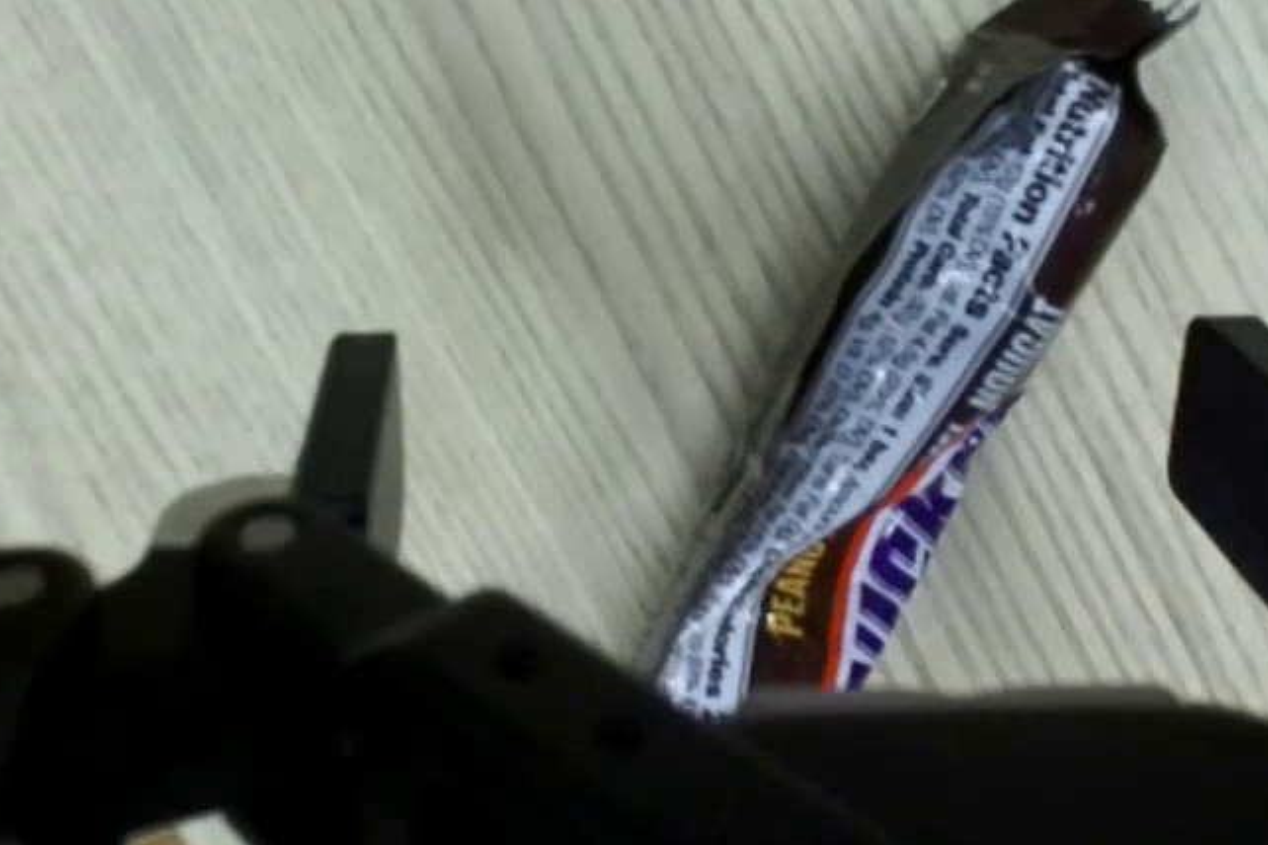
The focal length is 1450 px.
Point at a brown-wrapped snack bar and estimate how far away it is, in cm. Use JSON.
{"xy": [921, 354], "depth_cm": 18.2}
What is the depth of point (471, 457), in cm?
21.8
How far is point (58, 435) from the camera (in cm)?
22.1
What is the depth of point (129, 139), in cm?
21.1
